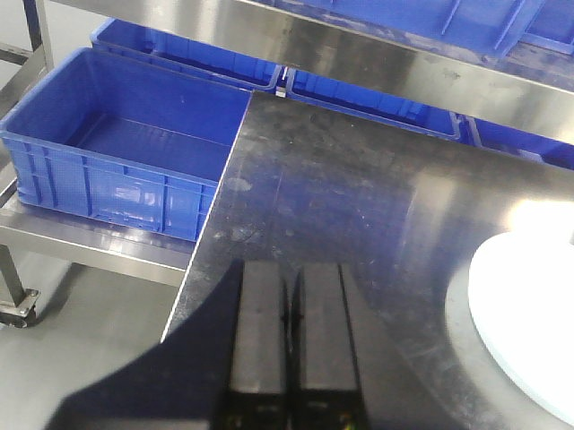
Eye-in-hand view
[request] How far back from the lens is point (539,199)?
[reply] 494 mm
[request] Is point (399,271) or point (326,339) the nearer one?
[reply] point (326,339)
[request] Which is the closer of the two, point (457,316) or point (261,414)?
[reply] point (261,414)
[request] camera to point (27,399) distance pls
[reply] 989 mm
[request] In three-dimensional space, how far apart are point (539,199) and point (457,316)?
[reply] 216 mm
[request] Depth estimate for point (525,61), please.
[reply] 510 mm
